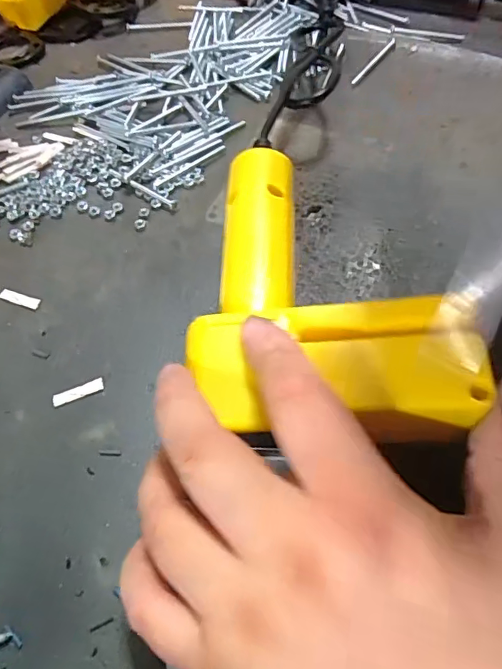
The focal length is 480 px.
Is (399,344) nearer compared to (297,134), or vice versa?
(399,344)

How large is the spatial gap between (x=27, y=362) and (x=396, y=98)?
0.985 feet

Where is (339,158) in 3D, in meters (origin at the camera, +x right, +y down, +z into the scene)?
(0.056, -0.112, 0.302)

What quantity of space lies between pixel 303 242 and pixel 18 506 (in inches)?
7.44

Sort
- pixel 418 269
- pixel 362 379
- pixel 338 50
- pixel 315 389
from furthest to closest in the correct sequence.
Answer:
pixel 338 50
pixel 418 269
pixel 362 379
pixel 315 389

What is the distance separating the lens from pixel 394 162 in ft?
0.99

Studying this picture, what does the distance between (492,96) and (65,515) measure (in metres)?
0.37

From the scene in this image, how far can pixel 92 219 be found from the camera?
0.30 m

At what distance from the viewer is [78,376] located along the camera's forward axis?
238 millimetres

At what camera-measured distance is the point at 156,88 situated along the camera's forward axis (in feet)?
1.15

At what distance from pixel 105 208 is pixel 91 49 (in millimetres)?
195

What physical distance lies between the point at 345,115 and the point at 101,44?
0.23m

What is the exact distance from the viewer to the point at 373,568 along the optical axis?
0.411 feet

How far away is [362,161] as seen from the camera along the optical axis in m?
0.30

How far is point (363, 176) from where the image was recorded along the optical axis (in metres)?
0.29

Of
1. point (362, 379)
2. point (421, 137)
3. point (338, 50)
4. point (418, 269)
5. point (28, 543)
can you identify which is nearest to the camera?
point (362, 379)

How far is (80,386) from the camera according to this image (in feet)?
0.77

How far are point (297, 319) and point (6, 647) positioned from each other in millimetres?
163

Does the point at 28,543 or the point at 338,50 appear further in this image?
the point at 338,50

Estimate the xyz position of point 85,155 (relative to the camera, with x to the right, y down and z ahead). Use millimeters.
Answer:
(-111, -121, 319)

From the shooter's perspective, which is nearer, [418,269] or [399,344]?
[399,344]

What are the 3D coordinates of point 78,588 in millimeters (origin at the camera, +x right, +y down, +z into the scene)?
(-67, 99, 190)

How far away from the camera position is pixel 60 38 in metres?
0.41
